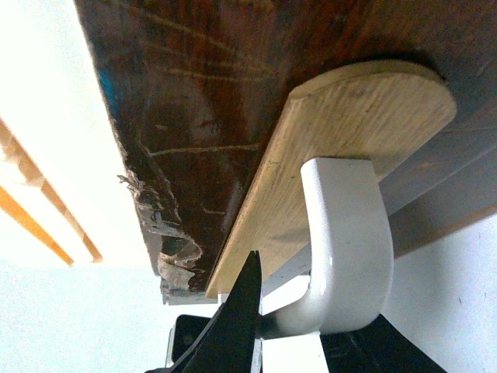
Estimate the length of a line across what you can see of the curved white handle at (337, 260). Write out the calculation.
Physical size ≈ 3.5 cm
Edges: (319, 330), (363, 161)
Size in the image = sqrt((363 - 319)^2 + (330 - 161)^2) = 175 px
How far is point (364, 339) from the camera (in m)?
0.064
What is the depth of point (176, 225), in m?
0.096
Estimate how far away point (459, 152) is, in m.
0.070
